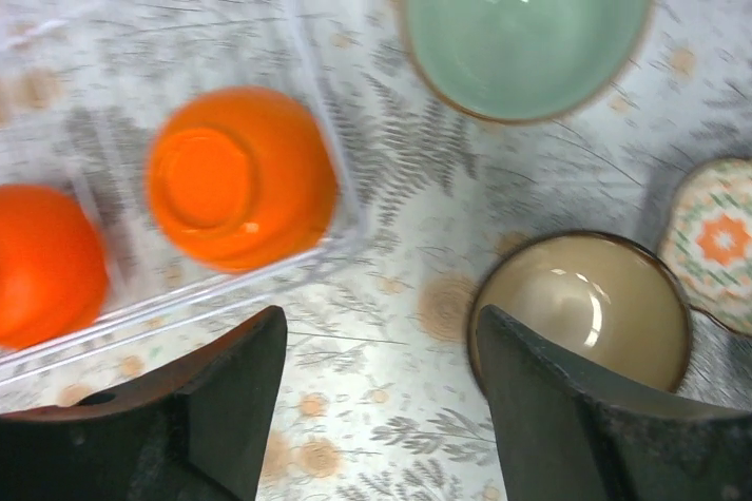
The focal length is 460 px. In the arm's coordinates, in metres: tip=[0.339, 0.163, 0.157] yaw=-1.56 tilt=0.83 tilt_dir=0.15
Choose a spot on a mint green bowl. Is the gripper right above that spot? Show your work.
Mint green bowl: at (517, 58)
Going straight down, the gripper lands at: (418, 272)
Gap right in the picture ≈ 0.059 m
Gap up in the picture ≈ 0.127 m
Picture right, in the arm's axes = (cos(yaw), sin(yaw)) = (cos(-1.56), sin(-1.56)) = (0.011, -1.000)
Picture up, in the arm's axes = (-sin(yaw), cos(yaw)) = (1.000, 0.011)
Move = gap right · picture right + gap up · picture up = 0.059 · (0.011, -1.000) + 0.127 · (1.000, 0.011) = (0.128, -0.058) m
New position = tip + move = (0.339, 0.163) + (0.128, -0.058) = (0.467, 0.105) m
Length of the move = √(0.128² + (-0.058)²) = 0.141 m
Lined up (within 0.02 m)? 0.141 ≥ 0.02, so no
